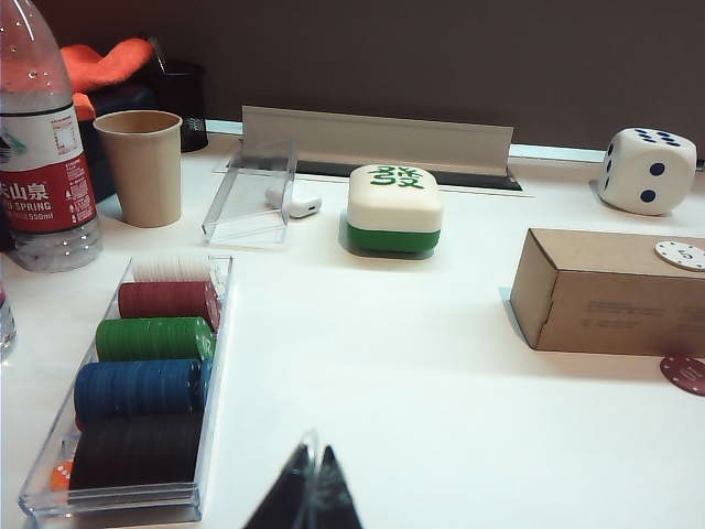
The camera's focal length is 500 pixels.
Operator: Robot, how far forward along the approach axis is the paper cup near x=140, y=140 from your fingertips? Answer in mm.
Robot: 359 mm
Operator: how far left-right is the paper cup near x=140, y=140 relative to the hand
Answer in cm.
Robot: 18.3 cm to the left
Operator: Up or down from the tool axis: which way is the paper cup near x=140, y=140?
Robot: down
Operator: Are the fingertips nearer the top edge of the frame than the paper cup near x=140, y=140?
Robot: nope
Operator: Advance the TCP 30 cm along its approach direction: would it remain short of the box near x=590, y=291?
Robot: nope
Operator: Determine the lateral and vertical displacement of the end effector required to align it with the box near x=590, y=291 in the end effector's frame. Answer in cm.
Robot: 16.1 cm to the right, then 9.9 cm down
